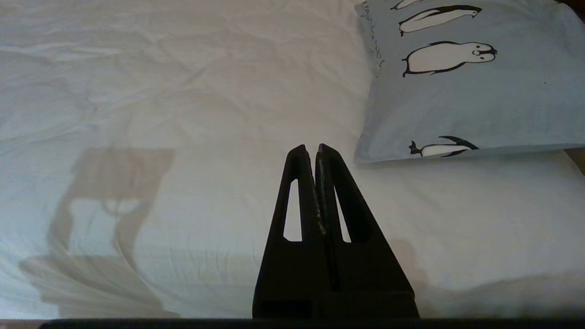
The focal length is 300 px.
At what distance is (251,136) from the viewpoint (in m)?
0.480

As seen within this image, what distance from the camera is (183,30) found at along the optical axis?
0.756 metres

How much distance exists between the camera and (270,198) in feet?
1.317

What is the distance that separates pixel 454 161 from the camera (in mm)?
434

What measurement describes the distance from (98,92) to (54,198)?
0.816 ft

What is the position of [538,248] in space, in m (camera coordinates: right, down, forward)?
(0.305, 0.102, 0.364)

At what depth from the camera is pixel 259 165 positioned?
1.442 ft

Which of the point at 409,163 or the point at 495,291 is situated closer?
the point at 495,291

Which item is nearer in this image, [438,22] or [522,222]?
[522,222]

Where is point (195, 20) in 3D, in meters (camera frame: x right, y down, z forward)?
(-0.267, -0.396, 0.797)

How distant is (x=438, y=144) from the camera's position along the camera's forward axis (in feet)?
1.275

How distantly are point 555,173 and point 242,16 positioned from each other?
0.777 metres

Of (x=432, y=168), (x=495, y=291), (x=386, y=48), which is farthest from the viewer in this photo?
(x=386, y=48)

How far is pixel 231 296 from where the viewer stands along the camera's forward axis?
37.8 cm

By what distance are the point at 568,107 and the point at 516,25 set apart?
14.0cm

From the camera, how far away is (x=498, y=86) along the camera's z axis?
0.368 meters

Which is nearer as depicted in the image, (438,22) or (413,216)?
(413,216)

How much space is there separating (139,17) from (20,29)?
0.929 ft

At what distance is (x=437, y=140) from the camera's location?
0.389 metres

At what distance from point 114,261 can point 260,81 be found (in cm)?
39.9

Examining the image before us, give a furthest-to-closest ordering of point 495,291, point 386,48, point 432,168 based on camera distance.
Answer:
point 386,48 → point 432,168 → point 495,291

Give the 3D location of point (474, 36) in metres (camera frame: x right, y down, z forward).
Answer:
(0.254, -0.182, 0.411)

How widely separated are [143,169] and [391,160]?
14.49 inches
